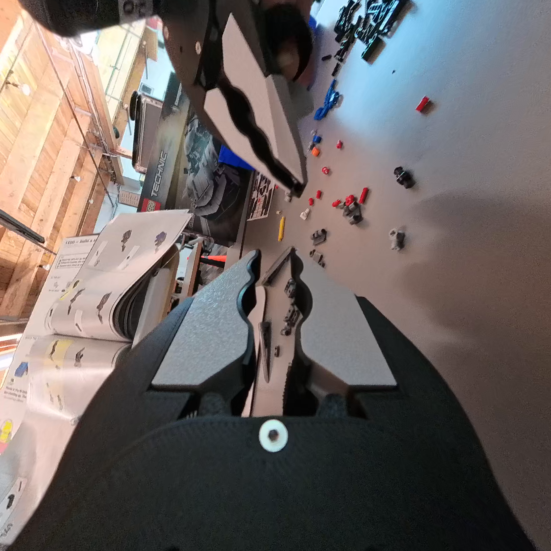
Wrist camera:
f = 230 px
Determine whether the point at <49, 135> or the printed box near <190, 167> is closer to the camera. the printed box near <190, 167>
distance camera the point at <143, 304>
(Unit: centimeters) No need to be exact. 36 cm
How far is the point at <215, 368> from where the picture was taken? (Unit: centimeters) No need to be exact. 7 cm
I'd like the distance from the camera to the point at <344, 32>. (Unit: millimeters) 341 mm
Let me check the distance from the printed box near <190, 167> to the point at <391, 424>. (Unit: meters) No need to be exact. 0.70 m
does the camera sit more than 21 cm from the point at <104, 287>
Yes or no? yes
